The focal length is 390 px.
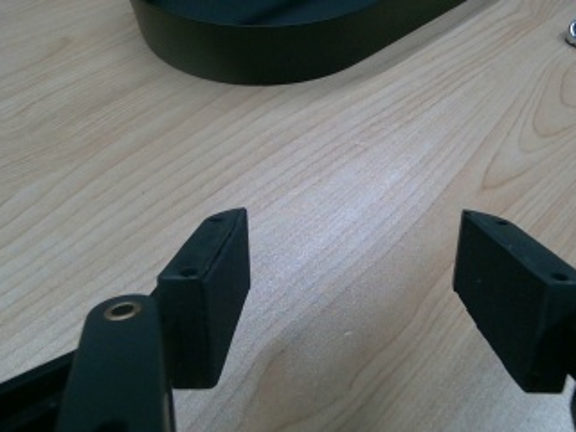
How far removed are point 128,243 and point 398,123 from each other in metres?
0.13

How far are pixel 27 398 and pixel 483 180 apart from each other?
0.16m

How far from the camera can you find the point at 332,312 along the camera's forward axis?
128 millimetres

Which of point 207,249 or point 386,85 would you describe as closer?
point 207,249

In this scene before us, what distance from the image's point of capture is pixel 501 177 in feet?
0.52

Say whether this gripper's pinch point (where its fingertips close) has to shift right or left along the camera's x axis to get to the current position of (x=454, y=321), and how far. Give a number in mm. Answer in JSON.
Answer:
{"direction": "right", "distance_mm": 37}

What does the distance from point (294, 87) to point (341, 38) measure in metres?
0.03

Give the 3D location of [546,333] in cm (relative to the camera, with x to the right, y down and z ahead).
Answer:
(4.5, 2.1, 6.5)

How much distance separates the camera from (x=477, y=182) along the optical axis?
0.16 metres

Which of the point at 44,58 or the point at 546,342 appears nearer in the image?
the point at 546,342

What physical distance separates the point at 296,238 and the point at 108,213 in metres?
0.07

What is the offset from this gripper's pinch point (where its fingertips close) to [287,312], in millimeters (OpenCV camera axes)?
(-18, 24, 16)

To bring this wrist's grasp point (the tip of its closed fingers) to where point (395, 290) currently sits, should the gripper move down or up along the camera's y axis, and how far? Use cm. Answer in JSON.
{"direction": "down", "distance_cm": 1.8}

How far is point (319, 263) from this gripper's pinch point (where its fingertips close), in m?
0.03

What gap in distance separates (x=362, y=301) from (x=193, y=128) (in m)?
0.11

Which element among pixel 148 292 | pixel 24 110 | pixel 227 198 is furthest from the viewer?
pixel 24 110

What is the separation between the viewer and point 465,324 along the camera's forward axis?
0.12 m

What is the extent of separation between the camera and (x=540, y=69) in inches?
7.81

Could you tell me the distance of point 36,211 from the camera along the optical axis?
0.16m

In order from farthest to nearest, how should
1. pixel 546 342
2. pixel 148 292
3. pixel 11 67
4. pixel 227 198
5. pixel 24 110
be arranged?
1. pixel 11 67
2. pixel 24 110
3. pixel 227 198
4. pixel 148 292
5. pixel 546 342

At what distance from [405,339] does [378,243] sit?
3.6cm

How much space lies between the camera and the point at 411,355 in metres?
0.12

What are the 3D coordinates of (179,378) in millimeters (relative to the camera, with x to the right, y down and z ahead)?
(-20, 31, 74)

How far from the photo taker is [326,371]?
0.12 metres

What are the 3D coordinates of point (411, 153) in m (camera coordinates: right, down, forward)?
(0.054, -0.027, 0.167)

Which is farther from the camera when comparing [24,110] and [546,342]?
[24,110]

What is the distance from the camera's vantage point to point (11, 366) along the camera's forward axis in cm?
12.4
